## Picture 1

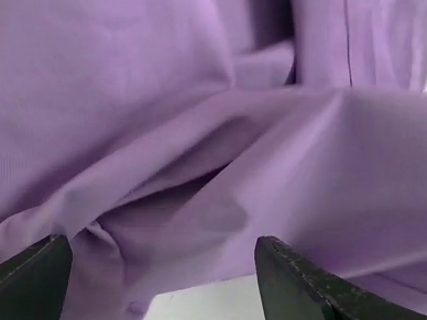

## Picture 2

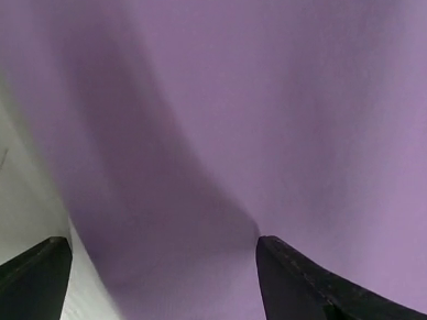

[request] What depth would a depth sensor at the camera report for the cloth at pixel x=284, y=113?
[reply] 15.3 centimetres
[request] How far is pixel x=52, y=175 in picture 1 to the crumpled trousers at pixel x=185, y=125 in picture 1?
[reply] 5.1 centimetres
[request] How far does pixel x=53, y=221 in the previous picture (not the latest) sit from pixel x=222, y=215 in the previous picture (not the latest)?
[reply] 6.2 centimetres
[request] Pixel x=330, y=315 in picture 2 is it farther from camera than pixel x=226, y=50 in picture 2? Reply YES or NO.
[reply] NO
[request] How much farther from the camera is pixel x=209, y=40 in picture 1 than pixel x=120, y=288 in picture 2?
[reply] 2.8 centimetres
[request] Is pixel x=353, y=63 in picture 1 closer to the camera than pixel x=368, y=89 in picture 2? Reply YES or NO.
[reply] NO
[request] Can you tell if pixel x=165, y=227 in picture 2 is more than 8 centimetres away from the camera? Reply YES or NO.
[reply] YES
